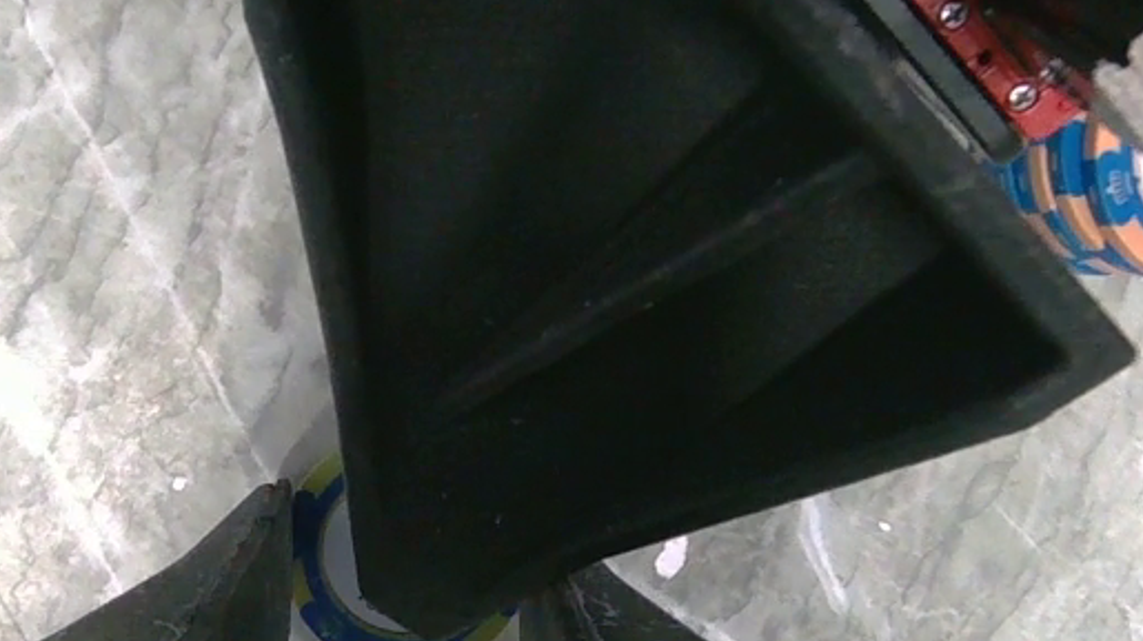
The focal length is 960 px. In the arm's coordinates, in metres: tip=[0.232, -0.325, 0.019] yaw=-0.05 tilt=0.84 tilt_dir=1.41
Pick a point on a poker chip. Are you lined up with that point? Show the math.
Poker chip: pixel (334, 626)
Going straight down, the gripper lands at: (413, 513)
Error right in the picture ~ -0.012 m
Error up in the picture ~ -0.019 m
Picture right, in the arm's axes = (cos(yaw), sin(yaw)) = (cos(-0.05), sin(-0.05)) = (0.999, -0.050)
Picture up, in the arm's axes = (-sin(yaw), cos(yaw)) = (0.050, 0.999)
Move = error right * picture right + error up * picture up = -0.012 * (0.999, -0.050) + (-0.019) * (0.050, 0.999) = (-0.013, -0.018) m
New position = tip + move = (0.232, -0.325) + (-0.013, -0.018) = (0.219, -0.343) m
Length of the move = sqrt((-0.013)**2 + (-0.018)**2) = 0.022 m
Lined up (within 0.02 m)? 0.022 >= 0.02, so no
